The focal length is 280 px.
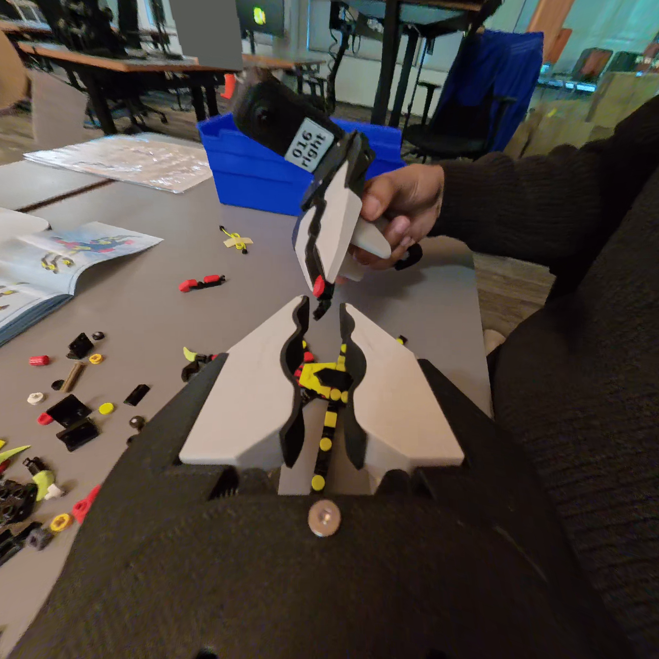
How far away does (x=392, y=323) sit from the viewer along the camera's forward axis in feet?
0.940

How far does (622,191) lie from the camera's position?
270mm

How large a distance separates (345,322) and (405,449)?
0.069 meters

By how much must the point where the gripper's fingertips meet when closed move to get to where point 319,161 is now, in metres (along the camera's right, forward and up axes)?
(-0.010, 0.106, 0.143)

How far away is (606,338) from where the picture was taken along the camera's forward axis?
0.166 m

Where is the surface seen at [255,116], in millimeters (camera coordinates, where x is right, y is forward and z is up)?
(-58, 216, 167)

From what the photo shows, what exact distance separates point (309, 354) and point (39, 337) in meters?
0.223

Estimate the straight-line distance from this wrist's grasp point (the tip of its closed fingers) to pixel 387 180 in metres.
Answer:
0.131

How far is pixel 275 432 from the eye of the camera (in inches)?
2.72

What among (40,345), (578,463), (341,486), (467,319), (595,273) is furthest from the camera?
(467,319)

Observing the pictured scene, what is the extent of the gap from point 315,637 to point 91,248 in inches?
15.22

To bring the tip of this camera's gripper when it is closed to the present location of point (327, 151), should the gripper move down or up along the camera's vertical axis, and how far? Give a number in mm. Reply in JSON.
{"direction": "up", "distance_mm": 148}

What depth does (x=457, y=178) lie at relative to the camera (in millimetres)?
292

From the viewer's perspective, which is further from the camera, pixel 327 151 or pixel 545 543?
pixel 327 151

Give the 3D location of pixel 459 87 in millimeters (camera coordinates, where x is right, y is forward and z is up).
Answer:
(896, 1912, 1674)

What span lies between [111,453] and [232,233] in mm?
292

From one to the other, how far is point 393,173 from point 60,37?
105.84 inches

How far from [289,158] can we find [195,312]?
168 millimetres

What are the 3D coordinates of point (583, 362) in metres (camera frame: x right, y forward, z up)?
(0.159, 0.172, -0.020)

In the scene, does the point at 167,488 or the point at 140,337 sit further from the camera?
the point at 140,337

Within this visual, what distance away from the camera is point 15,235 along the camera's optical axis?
316 millimetres

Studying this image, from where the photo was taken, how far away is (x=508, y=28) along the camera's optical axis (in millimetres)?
3578

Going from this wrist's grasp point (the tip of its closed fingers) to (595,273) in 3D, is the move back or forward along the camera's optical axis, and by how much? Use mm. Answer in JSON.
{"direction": "forward", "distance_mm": 45}

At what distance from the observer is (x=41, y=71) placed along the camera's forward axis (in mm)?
1675

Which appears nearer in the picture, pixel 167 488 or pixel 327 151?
pixel 167 488

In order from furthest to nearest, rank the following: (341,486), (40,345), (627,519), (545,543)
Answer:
(40,345), (341,486), (627,519), (545,543)

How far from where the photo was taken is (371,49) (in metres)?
4.643
